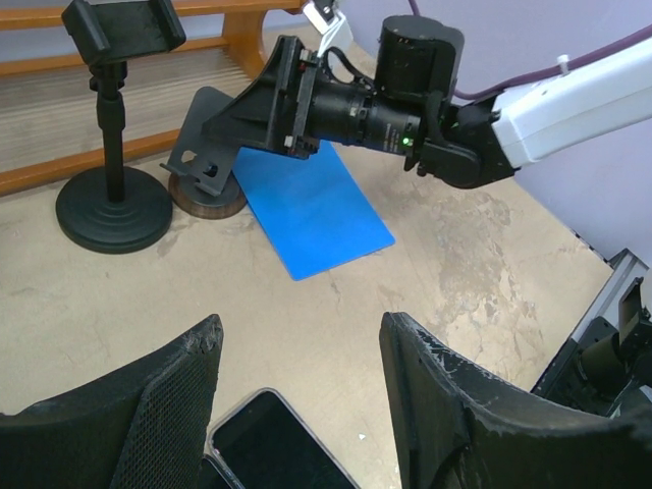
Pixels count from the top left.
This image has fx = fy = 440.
[INFO] closer to viewer the spot at pixel (646, 358) vs the spot at pixel (510, 330): the spot at pixel (646, 358)
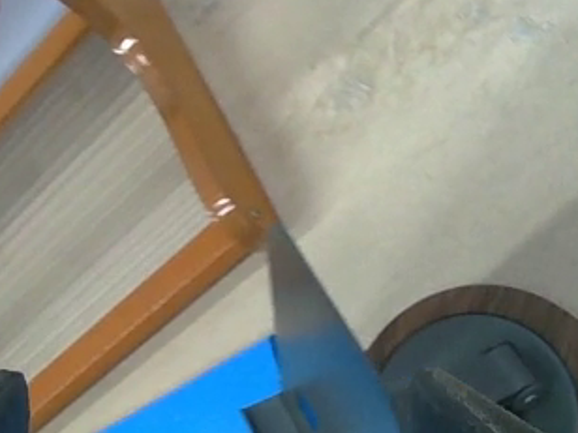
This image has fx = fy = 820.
[INFO] closer to viewer the spot at pixel (19, 66) vs the spot at pixel (224, 267): the spot at pixel (224, 267)
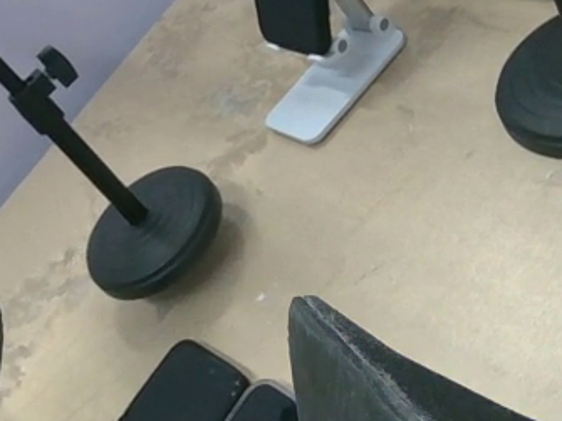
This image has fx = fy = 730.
[INFO] closer to viewer the spot at pixel (32, 284) vs the spot at pixel (530, 260): the spot at pixel (530, 260)
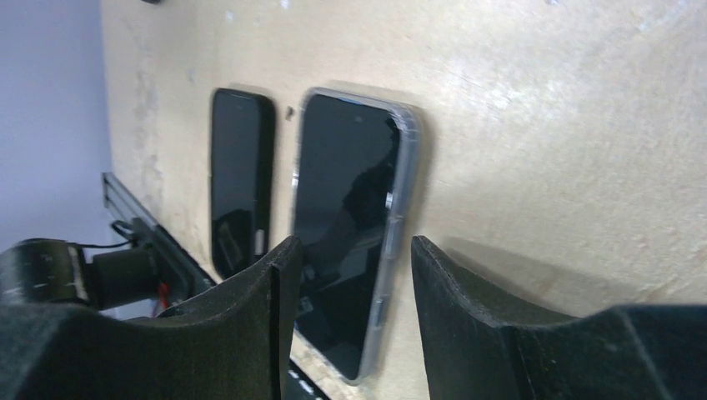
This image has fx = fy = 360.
[INFO] closer to viewer the spot at pixel (469, 292) vs the spot at pixel (317, 32): the spot at pixel (469, 292)
